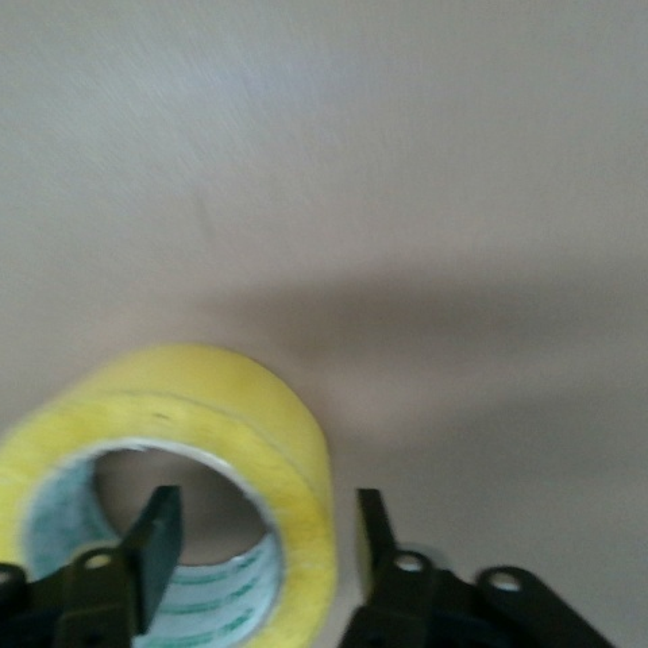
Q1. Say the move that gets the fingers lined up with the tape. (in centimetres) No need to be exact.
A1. left 2; up 4

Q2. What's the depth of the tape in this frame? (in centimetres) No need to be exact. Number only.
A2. 14

